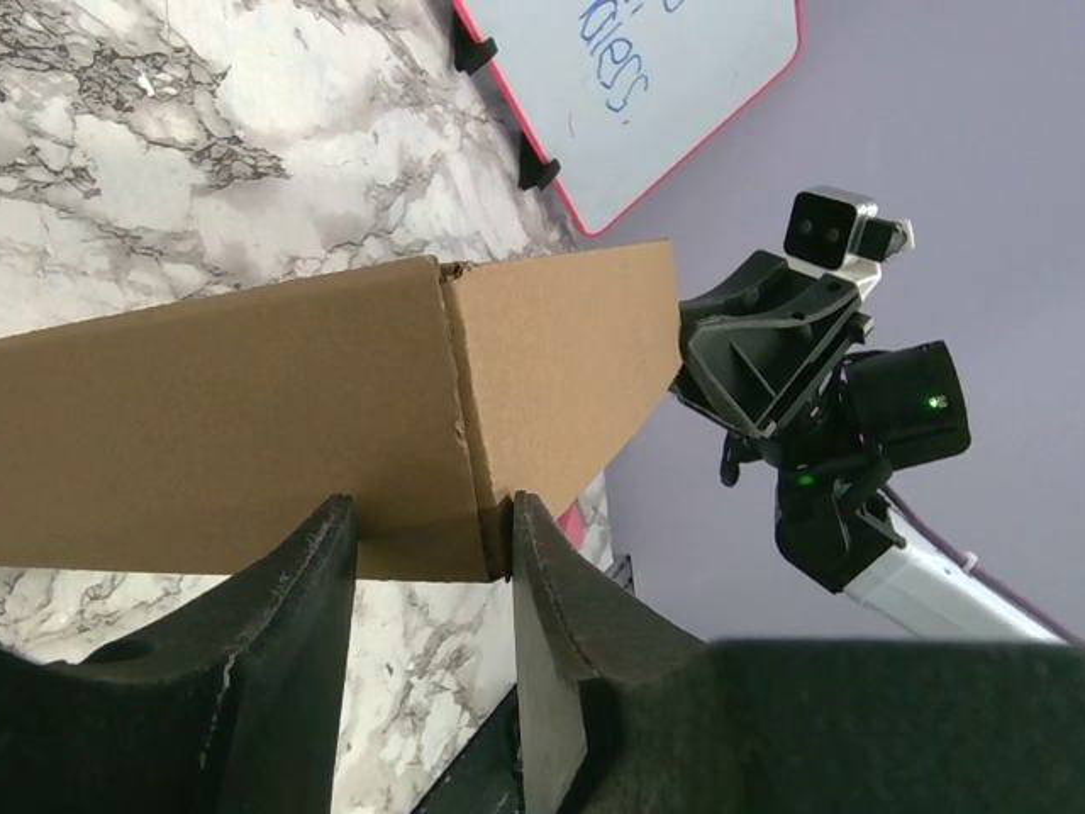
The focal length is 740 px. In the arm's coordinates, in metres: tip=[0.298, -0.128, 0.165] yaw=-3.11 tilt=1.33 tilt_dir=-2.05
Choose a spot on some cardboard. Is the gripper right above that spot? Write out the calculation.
Cardboard: pixel (129, 441)
Spot straight below the gripper: (422, 508)
Offset right in the picture ≈ -0.011 m
Offset up in the picture ≈ 0.016 m
Picture right, in the arm's axes = (cos(yaw), sin(yaw)) = (cos(-3.11), sin(-3.11)) = (-1.000, -0.032)
Picture up, in the arm's axes = (-sin(yaw), cos(yaw)) = (0.032, -1.000)
Move = offset right * picture right + offset up * picture up = -0.011 * (-1.000, -0.032) + 0.016 * (0.032, -1.000) = (0.012, -0.016) m
New position = tip + move = (0.298, -0.128) + (0.012, -0.016) = (0.310, -0.144) m
Length of the move = sqrt(0.012^2 + (-0.016)^2) = 0.02000 m
Lined up (within 0.02 m)? 0.02000 >= 0.02, so no
